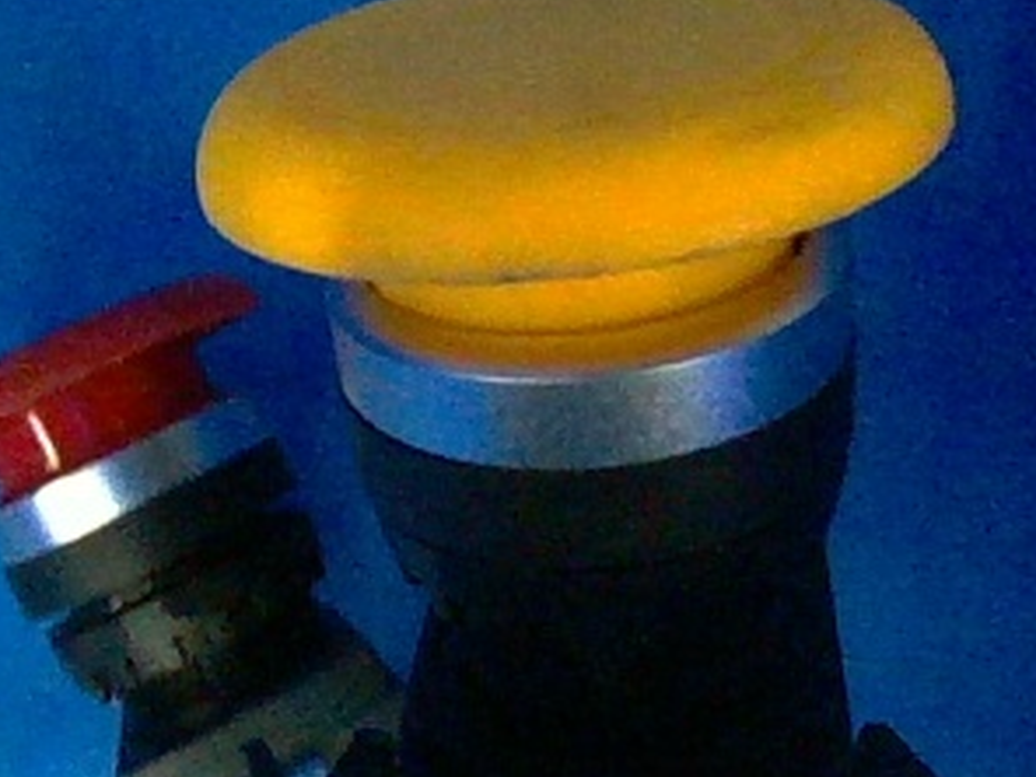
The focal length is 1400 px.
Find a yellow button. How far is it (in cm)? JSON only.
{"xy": [565, 148], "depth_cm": 6.8}
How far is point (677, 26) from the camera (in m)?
0.081
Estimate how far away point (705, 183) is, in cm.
6.6
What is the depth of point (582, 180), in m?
0.067
